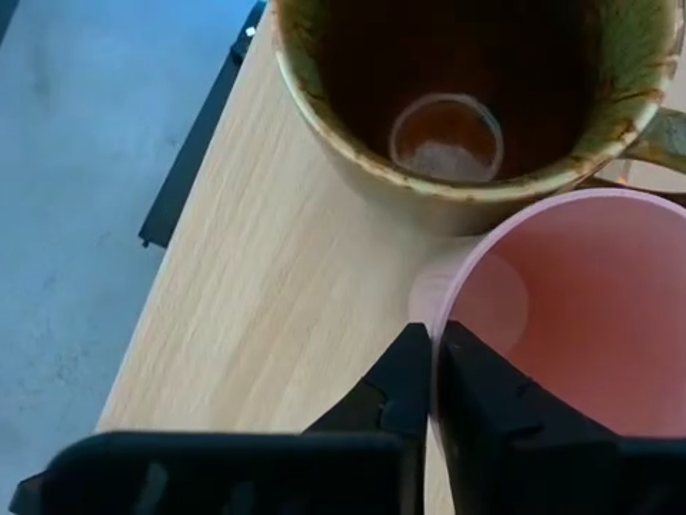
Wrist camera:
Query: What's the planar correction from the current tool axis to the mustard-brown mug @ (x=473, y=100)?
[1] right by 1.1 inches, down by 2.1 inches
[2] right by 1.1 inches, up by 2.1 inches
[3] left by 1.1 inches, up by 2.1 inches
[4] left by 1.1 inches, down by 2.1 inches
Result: 2
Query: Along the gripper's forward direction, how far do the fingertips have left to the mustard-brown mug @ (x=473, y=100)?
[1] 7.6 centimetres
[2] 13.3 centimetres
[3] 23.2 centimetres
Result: 2
